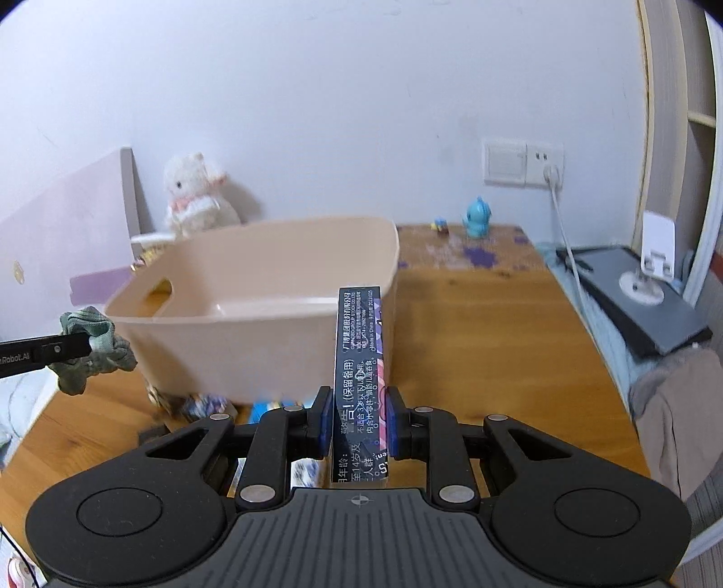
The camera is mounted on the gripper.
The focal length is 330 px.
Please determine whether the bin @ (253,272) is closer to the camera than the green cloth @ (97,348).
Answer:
no
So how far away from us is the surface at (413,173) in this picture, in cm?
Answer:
60.9
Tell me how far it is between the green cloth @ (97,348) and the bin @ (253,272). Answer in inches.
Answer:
10.4
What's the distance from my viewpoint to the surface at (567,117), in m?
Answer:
0.482
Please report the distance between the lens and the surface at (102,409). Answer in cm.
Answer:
32.4
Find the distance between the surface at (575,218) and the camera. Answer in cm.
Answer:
59.7
